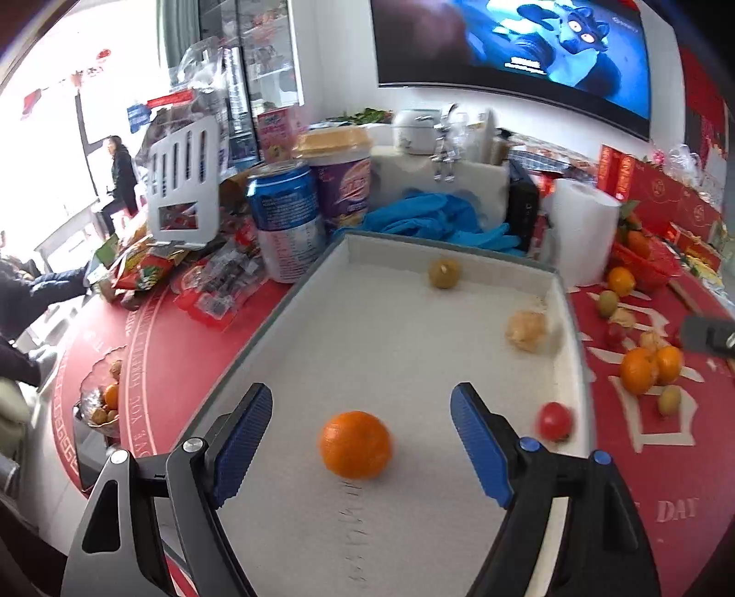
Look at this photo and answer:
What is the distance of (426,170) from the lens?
0.857 ft

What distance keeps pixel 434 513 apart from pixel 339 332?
144 millimetres

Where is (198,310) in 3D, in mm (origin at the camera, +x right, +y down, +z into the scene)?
(-151, -3, 232)

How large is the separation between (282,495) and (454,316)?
0.582 feet

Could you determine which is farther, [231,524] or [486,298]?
[486,298]

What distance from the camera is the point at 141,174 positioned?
25.8cm

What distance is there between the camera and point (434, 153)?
0.249 metres

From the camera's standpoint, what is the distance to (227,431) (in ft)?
0.260

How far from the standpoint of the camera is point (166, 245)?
27.4 centimetres

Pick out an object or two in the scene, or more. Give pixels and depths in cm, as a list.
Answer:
- paper roll (580,230): 20.5 cm
- purple cup (342,176): 24.0 cm
- tan husked fruit (527,330): 17.1 cm
- shallow white tray (567,321): 16.6 cm
- red cherry tomato (555,420): 12.4 cm
- brownish round fruit (443,274): 23.3 cm

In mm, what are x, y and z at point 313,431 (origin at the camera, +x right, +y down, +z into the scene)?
(-28, 70, 155)

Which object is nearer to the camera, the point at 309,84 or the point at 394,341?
the point at 394,341

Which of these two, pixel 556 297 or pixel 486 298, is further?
pixel 486 298

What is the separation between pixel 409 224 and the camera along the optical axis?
0.261 meters

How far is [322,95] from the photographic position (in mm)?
1563

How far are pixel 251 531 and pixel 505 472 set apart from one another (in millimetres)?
130

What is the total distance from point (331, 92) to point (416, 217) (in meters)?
1.971

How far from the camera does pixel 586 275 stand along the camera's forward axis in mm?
229
